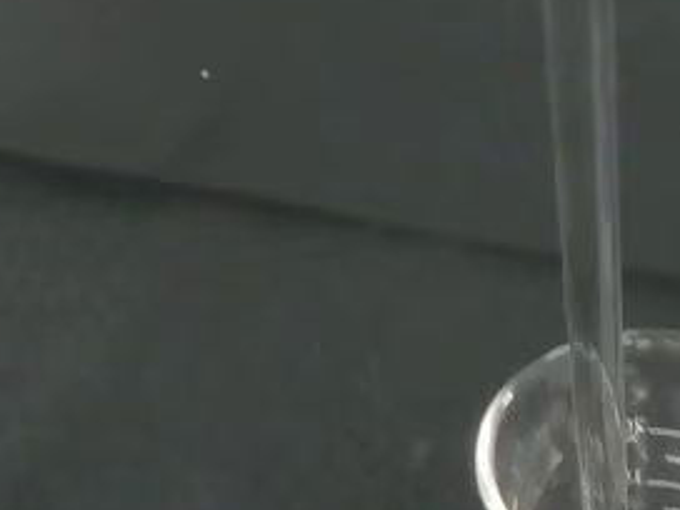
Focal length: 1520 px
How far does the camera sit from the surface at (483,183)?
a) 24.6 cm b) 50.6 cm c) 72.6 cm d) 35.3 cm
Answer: b
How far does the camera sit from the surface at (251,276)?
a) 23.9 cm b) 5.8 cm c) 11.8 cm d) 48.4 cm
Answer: d
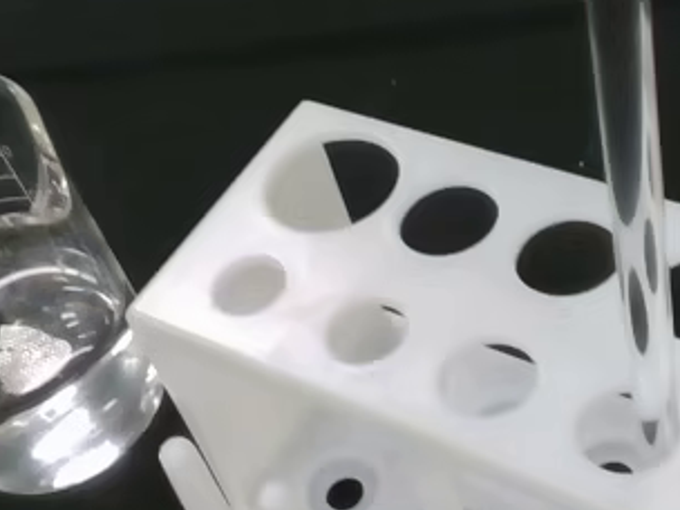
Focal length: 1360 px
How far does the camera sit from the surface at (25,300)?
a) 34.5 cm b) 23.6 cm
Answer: a
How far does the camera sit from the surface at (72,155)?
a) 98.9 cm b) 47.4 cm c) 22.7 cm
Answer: b
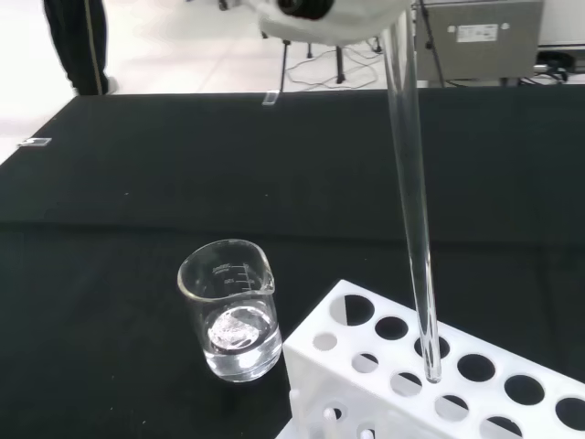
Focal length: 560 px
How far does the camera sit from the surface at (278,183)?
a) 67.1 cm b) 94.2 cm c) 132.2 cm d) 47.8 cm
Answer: a
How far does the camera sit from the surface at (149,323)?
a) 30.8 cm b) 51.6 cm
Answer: b
